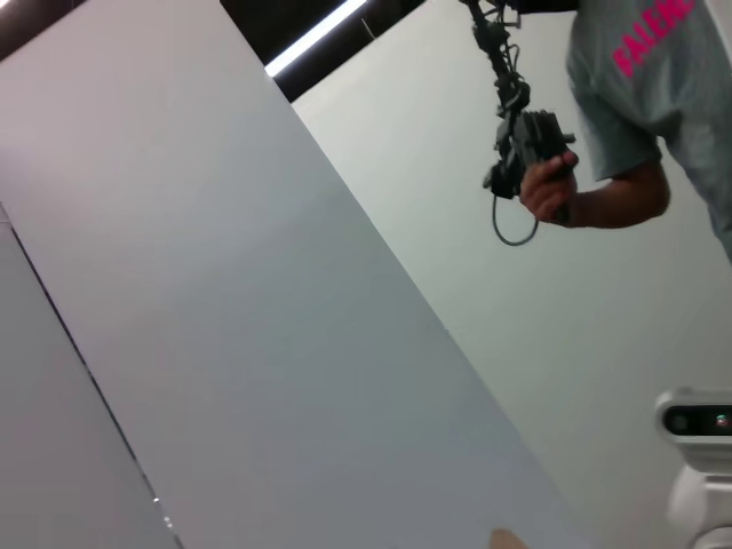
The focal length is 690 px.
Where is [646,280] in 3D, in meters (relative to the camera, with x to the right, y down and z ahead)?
(0.857, 0.010, 2.087)

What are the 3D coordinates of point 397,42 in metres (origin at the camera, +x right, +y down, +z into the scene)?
(0.136, -0.817, 2.434)

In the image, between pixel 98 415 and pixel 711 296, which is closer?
pixel 98 415

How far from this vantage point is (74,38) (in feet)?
3.145

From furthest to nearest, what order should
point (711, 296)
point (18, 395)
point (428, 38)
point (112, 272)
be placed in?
point (428, 38) > point (711, 296) > point (112, 272) > point (18, 395)

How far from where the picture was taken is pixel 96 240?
0.913m

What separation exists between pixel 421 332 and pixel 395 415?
101mm

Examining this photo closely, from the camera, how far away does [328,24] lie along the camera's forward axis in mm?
3308

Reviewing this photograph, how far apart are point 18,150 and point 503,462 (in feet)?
2.450

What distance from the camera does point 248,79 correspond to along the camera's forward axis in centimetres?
89.6

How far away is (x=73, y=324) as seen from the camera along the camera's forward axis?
2.968ft

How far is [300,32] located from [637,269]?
2042mm

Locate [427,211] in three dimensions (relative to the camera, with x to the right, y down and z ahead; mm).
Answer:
(227, -220, 2294)

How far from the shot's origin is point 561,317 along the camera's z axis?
2130 mm

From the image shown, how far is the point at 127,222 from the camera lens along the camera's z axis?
2.975 feet

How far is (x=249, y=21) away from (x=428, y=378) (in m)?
3.020

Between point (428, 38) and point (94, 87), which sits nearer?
point (94, 87)

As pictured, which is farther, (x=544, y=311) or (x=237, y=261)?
(x=544, y=311)

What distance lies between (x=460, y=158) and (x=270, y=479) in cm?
166.5

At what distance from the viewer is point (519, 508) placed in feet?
2.500

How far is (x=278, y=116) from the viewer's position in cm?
88.1

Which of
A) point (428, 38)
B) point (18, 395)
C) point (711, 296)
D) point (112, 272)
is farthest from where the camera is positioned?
point (428, 38)

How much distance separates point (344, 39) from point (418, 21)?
920 mm
